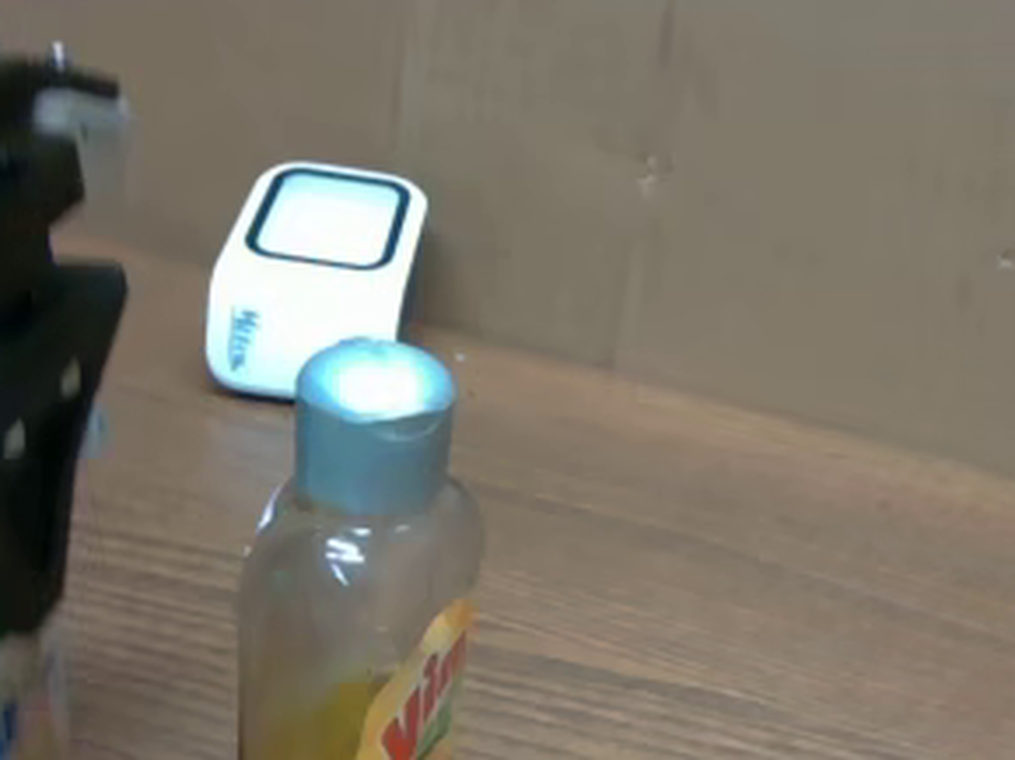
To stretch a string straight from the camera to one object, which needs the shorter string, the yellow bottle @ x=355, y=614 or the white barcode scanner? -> The yellow bottle.
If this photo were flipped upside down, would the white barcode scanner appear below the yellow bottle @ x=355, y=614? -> Yes.
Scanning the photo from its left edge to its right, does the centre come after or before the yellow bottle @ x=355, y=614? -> After.
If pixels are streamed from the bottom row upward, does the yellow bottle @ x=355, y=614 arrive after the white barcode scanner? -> No.
